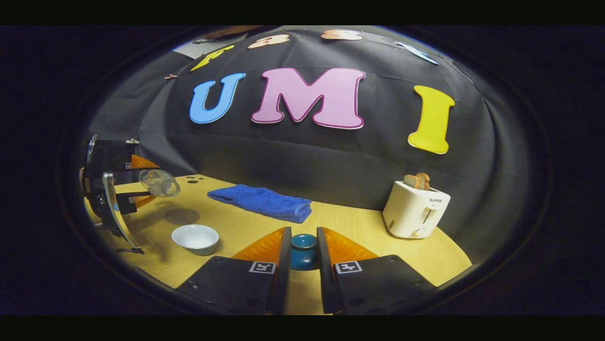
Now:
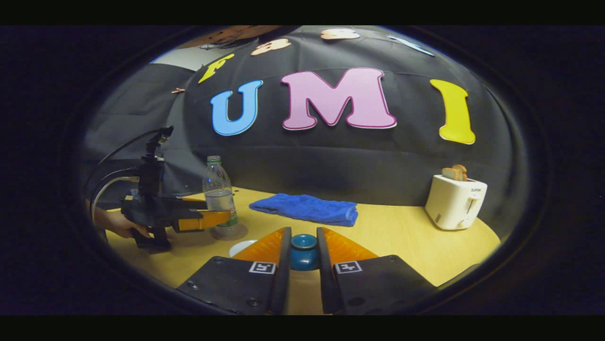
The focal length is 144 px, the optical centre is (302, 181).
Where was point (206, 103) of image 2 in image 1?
[190, 90]
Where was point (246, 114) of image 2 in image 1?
[220, 104]
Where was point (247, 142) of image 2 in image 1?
[216, 131]
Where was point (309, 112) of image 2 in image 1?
[278, 107]
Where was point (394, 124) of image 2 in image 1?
[360, 125]
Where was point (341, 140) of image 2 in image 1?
[304, 137]
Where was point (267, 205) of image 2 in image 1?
[224, 194]
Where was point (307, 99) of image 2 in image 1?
[280, 94]
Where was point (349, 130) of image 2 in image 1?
[314, 127]
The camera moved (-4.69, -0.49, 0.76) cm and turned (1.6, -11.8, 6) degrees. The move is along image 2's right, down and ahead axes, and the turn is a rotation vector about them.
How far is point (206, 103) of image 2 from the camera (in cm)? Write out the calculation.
In image 1: (190, 90)
Lens distortion: too large to triangulate
Depth by eye ~ 50.4 cm
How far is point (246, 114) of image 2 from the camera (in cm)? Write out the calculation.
In image 1: (220, 104)
Lens distortion: too large to triangulate
Depth by eye ~ 50.7 cm
